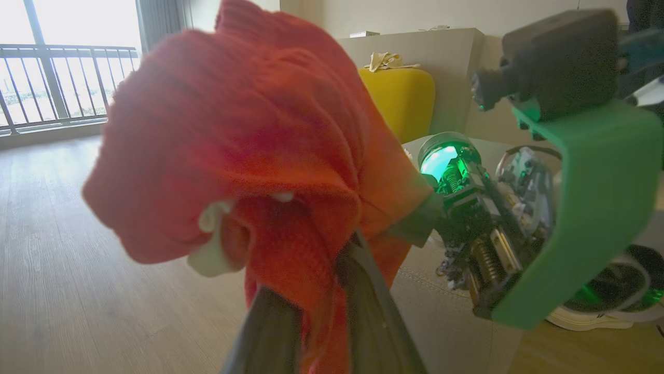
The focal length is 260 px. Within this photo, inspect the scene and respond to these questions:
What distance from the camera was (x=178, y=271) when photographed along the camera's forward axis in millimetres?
861

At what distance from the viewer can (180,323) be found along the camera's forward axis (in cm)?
67.7

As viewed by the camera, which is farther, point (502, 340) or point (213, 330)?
point (213, 330)

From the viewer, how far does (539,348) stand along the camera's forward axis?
63.2 centimetres

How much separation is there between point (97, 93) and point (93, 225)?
2577 mm

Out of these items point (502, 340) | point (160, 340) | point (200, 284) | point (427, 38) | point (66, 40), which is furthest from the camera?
point (66, 40)

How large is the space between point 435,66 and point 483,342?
146.5 centimetres

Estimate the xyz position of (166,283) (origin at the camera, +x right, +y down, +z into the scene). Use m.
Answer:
(-0.527, 0.335, 0.810)

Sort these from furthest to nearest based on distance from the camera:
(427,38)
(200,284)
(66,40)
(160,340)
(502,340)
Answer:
1. (66,40)
2. (427,38)
3. (200,284)
4. (160,340)
5. (502,340)

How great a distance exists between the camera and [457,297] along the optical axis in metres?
0.357

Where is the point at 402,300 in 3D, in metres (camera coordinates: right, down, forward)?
(0.114, 0.190, 0.399)

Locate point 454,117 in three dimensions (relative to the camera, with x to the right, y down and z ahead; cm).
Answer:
(71.8, -35.7, 146.1)

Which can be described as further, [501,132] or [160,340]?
[501,132]

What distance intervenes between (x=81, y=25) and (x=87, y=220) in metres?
2.714

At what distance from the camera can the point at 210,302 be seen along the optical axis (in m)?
0.745

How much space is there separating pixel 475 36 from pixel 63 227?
2198 mm

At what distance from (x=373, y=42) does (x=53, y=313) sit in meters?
1.933

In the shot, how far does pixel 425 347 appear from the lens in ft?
1.259

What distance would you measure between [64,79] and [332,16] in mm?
2875

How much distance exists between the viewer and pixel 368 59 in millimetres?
1699

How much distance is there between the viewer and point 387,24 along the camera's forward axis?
6.048 ft

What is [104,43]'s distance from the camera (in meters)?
2.706

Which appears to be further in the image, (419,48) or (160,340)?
(419,48)
